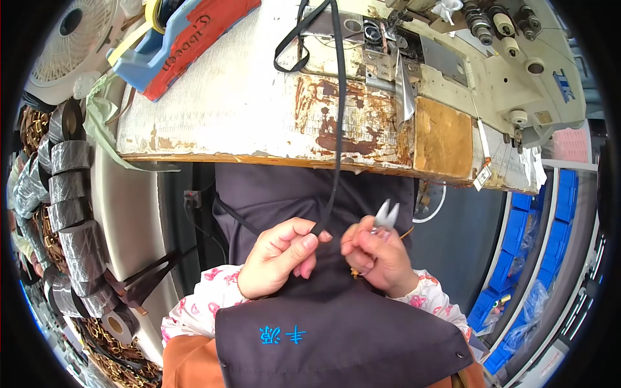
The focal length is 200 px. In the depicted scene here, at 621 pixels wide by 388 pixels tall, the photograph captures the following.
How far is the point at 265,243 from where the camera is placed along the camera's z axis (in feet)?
0.640

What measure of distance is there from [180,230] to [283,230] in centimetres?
101.7

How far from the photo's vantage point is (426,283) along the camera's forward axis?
0.219 metres

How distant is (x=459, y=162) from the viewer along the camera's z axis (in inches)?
9.13

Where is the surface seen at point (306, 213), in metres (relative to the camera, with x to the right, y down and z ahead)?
(-0.007, 0.042, 0.357)

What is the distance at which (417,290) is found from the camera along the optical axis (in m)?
0.213

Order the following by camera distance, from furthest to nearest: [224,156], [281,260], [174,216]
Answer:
[174,216] > [224,156] > [281,260]

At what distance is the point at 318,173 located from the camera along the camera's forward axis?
0.419 meters

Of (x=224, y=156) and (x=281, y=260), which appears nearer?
(x=281, y=260)

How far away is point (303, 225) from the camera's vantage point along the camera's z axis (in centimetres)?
19.5

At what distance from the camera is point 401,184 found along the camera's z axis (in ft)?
1.311

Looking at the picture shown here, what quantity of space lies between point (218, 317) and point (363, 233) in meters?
0.165

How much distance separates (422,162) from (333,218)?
0.193m

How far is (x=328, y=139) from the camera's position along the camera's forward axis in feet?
0.709

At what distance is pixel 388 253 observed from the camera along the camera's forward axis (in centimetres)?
19.6

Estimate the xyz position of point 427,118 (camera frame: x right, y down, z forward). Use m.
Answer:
(0.155, -0.096, 0.219)

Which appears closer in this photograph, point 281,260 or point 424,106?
point 281,260

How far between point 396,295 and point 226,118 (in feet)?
1.012

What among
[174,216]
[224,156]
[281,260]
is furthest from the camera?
[174,216]

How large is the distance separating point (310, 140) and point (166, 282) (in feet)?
1.411

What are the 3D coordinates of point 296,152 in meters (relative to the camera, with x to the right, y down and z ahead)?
(-0.016, -0.042, 0.214)

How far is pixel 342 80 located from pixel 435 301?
12.92 inches
